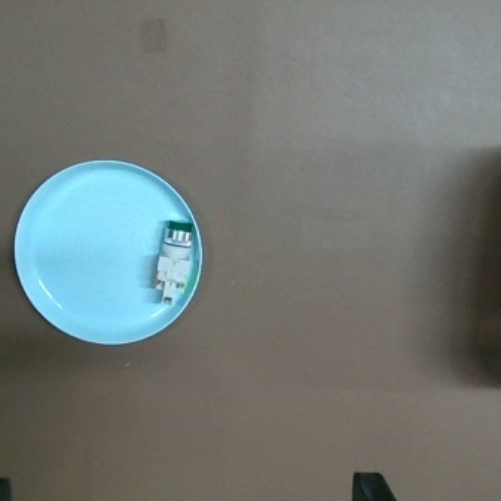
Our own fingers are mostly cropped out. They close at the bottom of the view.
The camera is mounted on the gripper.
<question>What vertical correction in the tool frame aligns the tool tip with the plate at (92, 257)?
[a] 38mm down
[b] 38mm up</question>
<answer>b</answer>
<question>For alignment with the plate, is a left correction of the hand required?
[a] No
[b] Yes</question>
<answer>b</answer>
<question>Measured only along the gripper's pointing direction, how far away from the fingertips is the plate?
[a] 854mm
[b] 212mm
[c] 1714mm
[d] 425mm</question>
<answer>d</answer>
